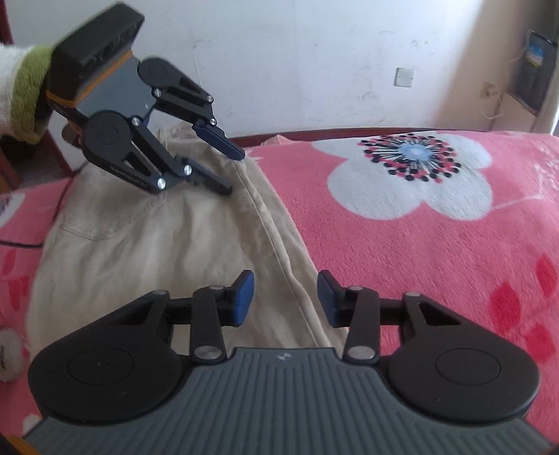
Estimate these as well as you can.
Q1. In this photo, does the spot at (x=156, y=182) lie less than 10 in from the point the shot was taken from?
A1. Yep.

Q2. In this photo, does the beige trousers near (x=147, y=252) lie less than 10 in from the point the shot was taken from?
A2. Yep.

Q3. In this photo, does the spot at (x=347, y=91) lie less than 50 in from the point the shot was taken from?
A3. Yep.

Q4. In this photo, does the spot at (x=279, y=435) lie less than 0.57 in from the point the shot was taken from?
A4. Nope.

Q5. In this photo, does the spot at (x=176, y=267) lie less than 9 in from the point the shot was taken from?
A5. Yep.

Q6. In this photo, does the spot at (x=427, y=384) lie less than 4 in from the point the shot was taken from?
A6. Yep.

